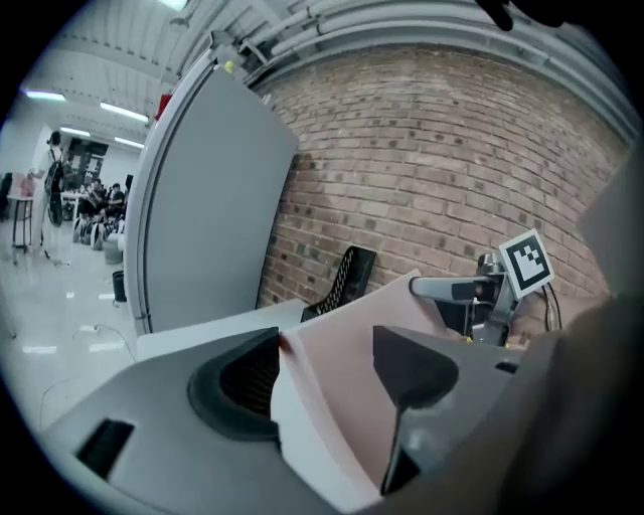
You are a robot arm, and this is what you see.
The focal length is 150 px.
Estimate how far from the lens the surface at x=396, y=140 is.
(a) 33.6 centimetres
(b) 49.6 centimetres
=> (b)
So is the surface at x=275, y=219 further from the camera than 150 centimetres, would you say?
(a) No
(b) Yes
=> (a)
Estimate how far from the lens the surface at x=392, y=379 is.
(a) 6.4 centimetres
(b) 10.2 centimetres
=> (a)
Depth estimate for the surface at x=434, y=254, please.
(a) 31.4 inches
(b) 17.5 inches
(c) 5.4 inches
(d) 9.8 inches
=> (b)
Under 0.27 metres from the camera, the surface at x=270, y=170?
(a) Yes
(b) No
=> (b)
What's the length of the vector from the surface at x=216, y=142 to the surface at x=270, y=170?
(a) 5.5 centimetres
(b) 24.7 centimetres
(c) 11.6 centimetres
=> (b)
